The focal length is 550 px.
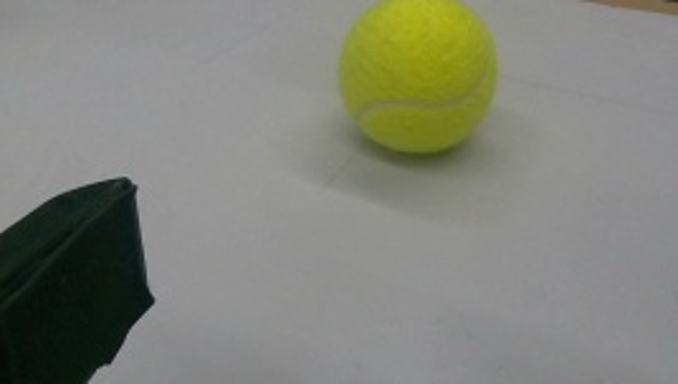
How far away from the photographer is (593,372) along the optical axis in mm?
156

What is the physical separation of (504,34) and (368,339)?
0.25m

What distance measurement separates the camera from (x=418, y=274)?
0.19 meters

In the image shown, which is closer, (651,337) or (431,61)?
(651,337)

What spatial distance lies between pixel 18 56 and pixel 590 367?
334 mm

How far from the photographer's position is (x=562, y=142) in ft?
0.82

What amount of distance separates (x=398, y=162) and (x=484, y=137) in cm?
4.6

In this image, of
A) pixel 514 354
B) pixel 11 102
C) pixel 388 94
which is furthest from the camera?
pixel 11 102

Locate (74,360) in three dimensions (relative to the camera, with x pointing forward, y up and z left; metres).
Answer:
(0.072, -0.022, 0.034)

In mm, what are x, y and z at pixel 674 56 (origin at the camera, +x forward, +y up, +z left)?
(323, 83, -205)

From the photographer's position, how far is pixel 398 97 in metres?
0.21

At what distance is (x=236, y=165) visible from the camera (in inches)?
9.35

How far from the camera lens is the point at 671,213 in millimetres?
210

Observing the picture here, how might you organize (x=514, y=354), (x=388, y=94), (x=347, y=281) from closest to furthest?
(x=514, y=354), (x=347, y=281), (x=388, y=94)

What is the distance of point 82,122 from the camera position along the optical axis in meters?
0.27

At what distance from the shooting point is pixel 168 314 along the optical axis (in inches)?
6.88

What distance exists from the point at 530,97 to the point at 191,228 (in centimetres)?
18.4

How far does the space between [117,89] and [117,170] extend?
0.07 meters

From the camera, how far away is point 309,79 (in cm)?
29.9

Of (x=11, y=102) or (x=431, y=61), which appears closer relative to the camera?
(x=431, y=61)

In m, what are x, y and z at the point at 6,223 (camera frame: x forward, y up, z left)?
(0.208, -0.012, 0.123)

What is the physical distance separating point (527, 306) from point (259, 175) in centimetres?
11.8
